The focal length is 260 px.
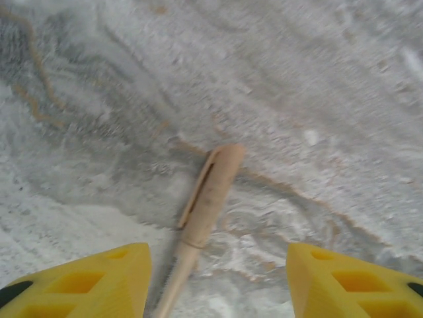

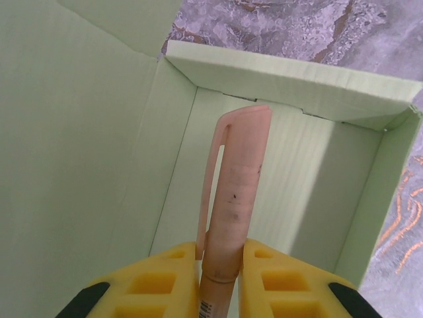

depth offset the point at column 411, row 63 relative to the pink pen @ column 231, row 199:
3.6cm
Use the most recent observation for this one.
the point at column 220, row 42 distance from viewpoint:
15.1cm
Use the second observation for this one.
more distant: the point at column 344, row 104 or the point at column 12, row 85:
The point at column 344, row 104
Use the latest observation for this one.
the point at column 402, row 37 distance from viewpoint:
11.9cm
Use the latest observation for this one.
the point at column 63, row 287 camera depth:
10.6cm
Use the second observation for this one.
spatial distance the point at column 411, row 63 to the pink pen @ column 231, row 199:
10.8cm
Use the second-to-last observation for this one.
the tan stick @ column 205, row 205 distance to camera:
13.7cm
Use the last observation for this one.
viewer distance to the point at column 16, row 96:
7.0cm
